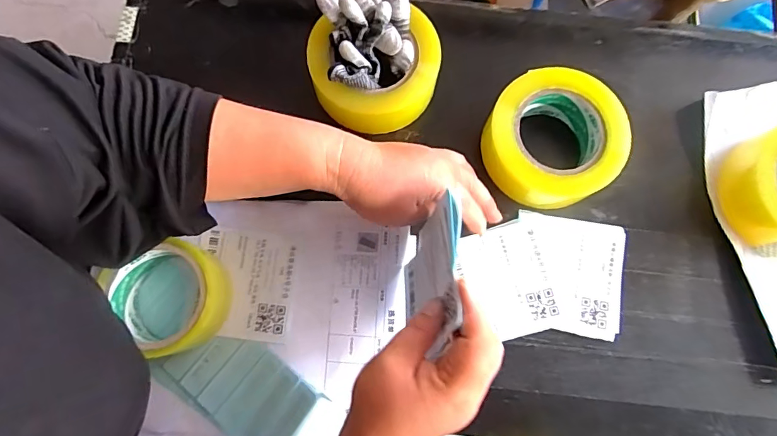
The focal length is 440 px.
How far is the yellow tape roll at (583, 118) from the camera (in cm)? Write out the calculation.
Edge pixels: (480, 139), (632, 139)
Actual size ≈ 14.6 cm
Size in the image = 632 - 480 = 152 px
Depth = focal length * actual size / size in the image = 440 * 14.6 / 152 = 42.3 cm
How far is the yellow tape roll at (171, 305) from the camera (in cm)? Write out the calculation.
Edge pixels: (121, 320), (226, 270)
Actual size ≈ 10.3 cm
Size in the image = sqrt((226 - 121)^2 + (320 - 270)^2) = 116 px
Depth = focal length * actual size / size in the image = 440 * 10.3 / 116 = 39.1 cm
